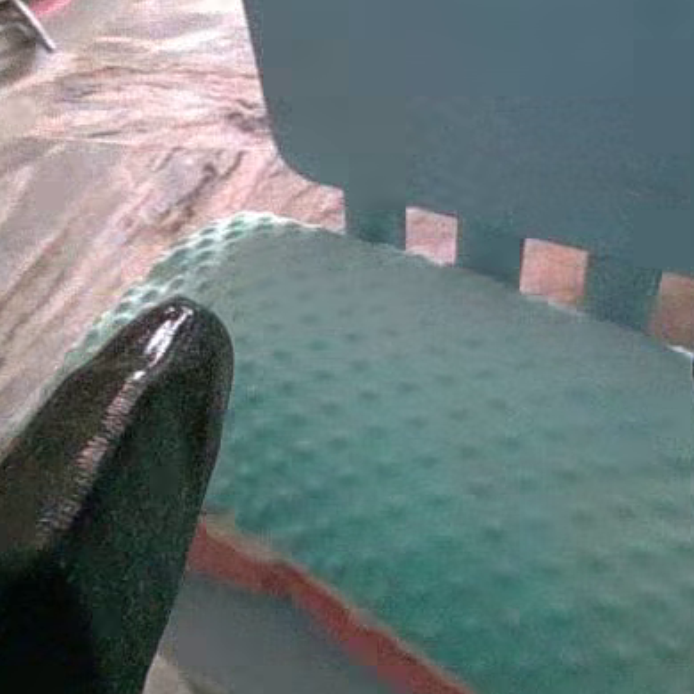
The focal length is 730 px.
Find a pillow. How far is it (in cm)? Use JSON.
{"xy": [443, 403], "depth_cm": 38.0}
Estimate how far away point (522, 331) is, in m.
0.416
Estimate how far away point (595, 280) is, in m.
0.484
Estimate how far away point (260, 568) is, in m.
0.438
